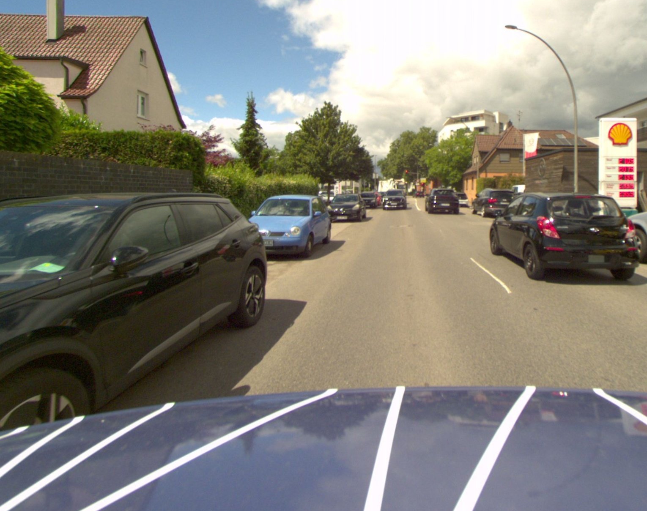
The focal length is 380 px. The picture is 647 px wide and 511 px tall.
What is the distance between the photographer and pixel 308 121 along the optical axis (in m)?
32.7

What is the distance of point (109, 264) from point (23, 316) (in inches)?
97.9

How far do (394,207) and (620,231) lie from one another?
24803 mm

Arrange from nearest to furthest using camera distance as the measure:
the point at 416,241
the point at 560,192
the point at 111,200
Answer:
the point at 111,200 → the point at 416,241 → the point at 560,192

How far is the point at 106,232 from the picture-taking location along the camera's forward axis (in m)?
3.09

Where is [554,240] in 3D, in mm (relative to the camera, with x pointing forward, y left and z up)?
(4939, -3264, 171)

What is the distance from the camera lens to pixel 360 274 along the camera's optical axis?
7.98 meters

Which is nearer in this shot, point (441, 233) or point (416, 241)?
point (416, 241)

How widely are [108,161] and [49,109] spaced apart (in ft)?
9.81

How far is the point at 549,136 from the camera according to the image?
40.7 meters

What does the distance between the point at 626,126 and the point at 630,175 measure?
2391mm

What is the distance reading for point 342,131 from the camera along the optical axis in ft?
104

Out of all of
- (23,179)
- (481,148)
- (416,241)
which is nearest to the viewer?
(23,179)

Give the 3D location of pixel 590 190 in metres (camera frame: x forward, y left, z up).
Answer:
(18.86, -14.99, 3.43)

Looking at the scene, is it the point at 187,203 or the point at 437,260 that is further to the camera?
the point at 187,203

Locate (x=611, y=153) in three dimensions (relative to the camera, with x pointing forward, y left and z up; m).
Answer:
(15.86, -13.96, 4.77)

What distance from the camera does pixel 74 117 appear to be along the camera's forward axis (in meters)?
12.6

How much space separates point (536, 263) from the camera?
557 centimetres

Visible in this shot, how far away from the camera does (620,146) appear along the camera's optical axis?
15655 millimetres

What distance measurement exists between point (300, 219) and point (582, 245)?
21.3 ft

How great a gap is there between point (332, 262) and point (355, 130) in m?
25.2

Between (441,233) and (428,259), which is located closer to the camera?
(428,259)

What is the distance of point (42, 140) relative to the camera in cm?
809
